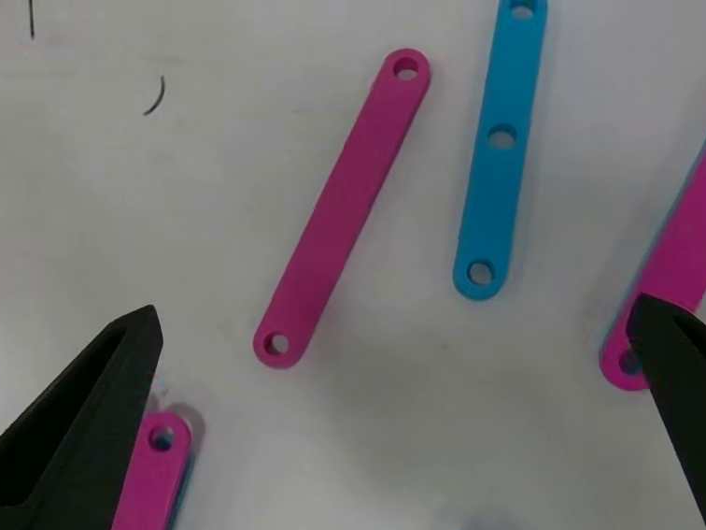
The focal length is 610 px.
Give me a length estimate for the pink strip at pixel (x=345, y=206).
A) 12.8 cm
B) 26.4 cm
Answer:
A
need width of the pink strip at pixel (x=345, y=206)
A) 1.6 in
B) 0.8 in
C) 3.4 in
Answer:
B
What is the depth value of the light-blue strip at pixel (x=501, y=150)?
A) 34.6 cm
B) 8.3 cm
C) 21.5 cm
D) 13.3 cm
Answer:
C
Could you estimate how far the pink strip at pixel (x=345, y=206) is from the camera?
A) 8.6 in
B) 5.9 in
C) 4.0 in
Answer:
A
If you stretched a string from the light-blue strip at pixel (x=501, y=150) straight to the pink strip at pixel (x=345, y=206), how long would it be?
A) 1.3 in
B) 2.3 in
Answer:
B
